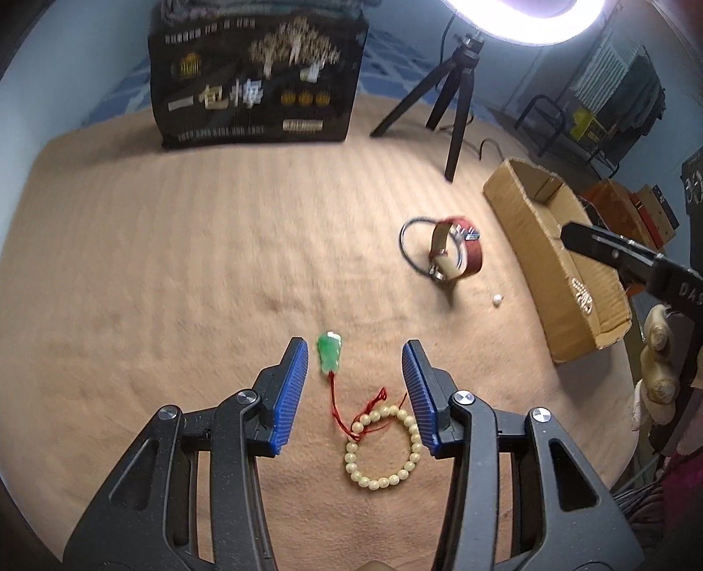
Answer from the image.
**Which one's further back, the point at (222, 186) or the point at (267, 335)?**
the point at (222, 186)

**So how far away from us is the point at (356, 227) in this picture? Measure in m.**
0.249 m

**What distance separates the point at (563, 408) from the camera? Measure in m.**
0.207 m

